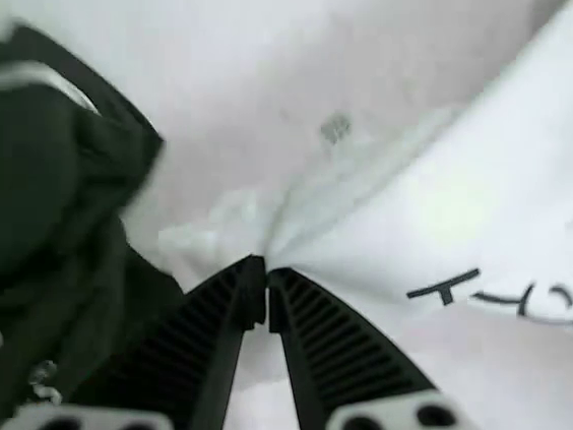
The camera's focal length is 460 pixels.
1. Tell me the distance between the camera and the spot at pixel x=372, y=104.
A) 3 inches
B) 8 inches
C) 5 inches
B
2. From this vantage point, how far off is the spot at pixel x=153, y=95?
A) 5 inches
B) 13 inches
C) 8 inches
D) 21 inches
C
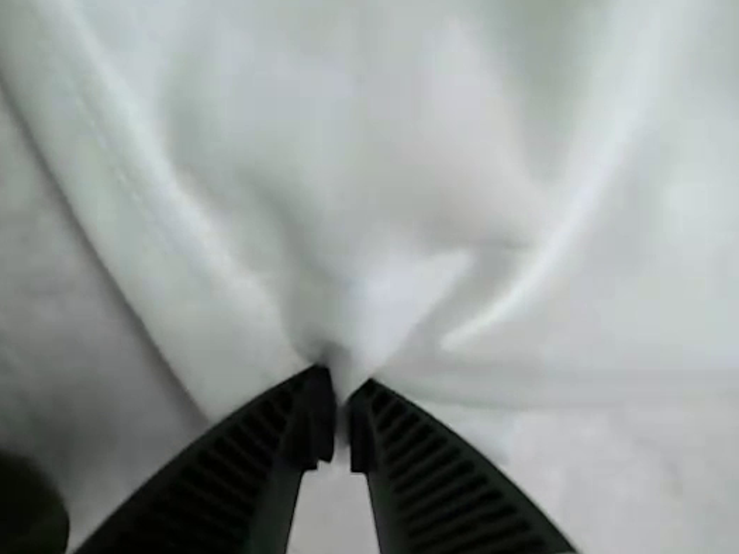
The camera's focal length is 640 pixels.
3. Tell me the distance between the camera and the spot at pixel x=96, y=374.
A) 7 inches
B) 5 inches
B
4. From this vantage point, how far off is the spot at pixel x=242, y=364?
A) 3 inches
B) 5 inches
B
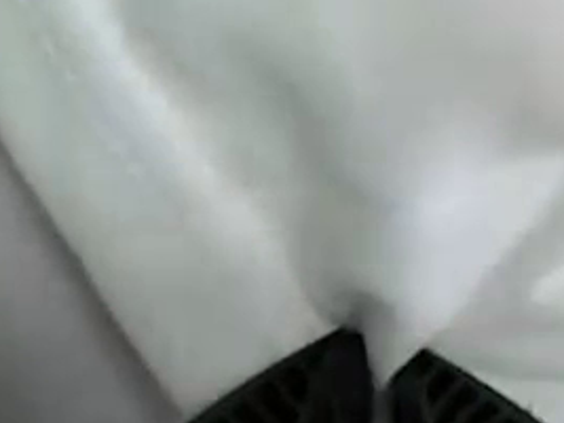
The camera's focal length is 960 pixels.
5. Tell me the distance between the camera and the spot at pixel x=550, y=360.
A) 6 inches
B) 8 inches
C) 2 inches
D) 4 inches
A
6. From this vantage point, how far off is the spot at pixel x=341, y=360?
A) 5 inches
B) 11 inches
A
